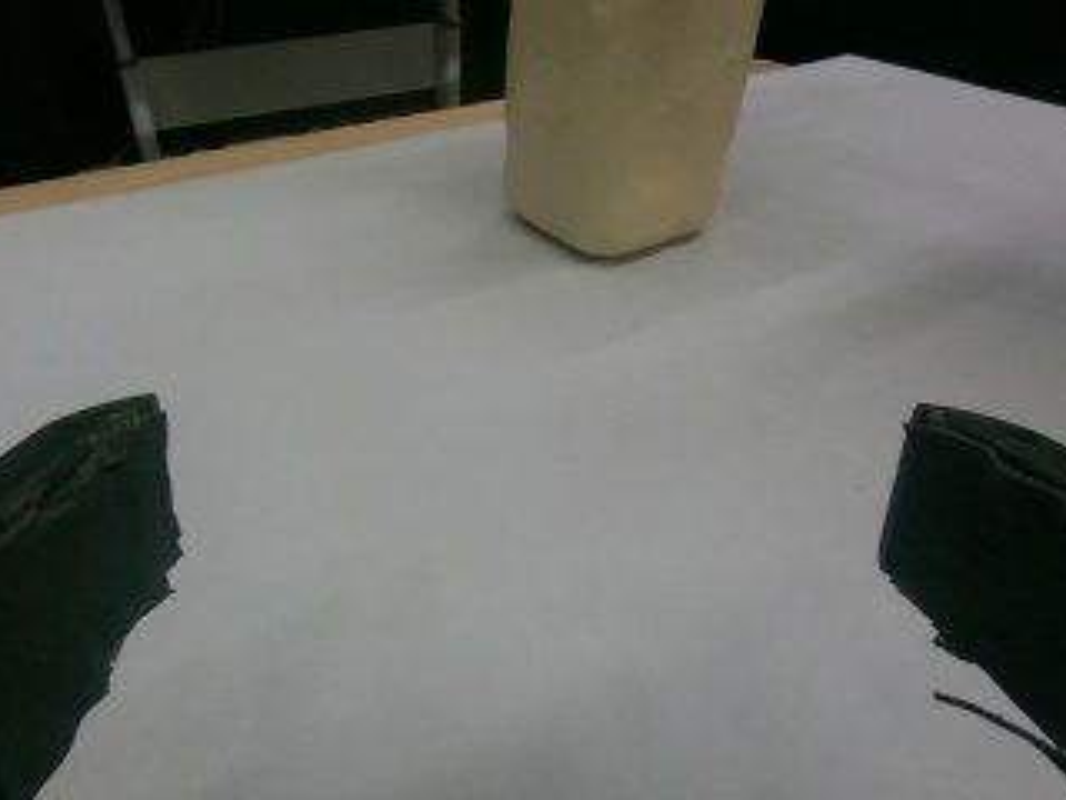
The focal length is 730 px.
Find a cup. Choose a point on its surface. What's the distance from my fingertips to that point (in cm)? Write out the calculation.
Where the fingertips would meet: pixel (521, 448), depth ≈ 11.4 cm
Cup: pixel (621, 125), depth ≈ 28.1 cm
Ahead = object depth - fingertip depth = 28.1 - 11.4 = 16.7 cm
Right of the fingertips ≈ 5.3 cm
Down from the fingertips ≈ -11.5 cm
Distance = sqrt(ahead^2 + right^2 + down^2) = sqrt(16.7^2 + 5.3^2 + (-11.5)^2) = 21.0 cm
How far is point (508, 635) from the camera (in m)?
0.178
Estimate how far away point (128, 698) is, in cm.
16.5
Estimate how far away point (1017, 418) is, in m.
0.245
